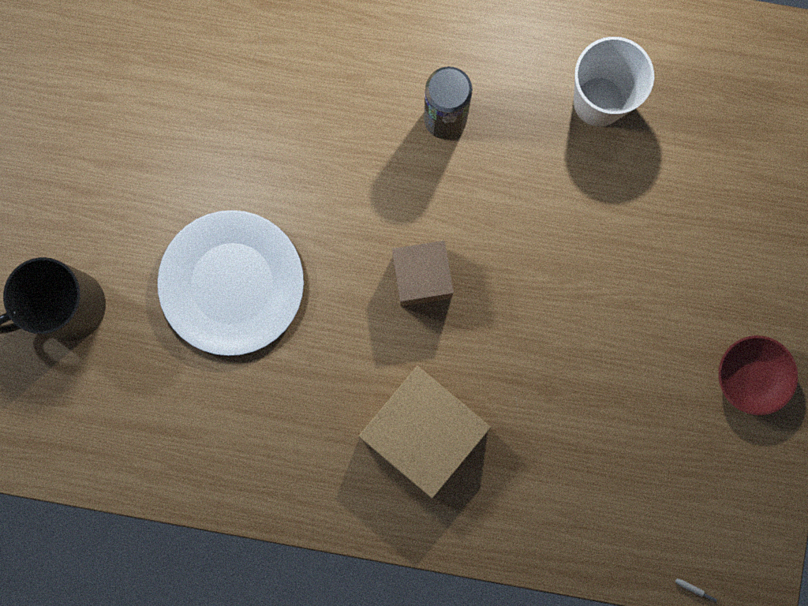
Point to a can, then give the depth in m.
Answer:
[447,102], 1.326 m

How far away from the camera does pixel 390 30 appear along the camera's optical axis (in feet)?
4.831

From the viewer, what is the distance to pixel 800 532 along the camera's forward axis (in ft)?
4.621

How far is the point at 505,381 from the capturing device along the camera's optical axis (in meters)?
1.428

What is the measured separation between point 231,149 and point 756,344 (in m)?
0.676

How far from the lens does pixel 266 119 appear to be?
1.462 meters

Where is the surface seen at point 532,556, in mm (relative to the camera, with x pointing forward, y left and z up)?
(1407, -152, -300)

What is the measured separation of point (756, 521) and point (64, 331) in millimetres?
837

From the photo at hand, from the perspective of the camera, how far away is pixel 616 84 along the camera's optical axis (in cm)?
145.9

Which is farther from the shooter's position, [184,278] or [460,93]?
[184,278]

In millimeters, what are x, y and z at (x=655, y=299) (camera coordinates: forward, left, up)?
(1437, -304, 4)

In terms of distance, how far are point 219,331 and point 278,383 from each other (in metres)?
0.095

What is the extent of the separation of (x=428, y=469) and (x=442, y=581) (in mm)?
874

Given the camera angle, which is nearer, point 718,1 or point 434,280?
point 434,280

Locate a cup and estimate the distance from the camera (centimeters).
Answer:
[611, 80], 146.0 centimeters

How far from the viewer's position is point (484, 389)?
4.682 ft

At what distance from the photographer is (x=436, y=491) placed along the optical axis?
136.6cm

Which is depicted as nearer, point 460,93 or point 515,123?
point 460,93

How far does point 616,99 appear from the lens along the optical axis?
1458mm
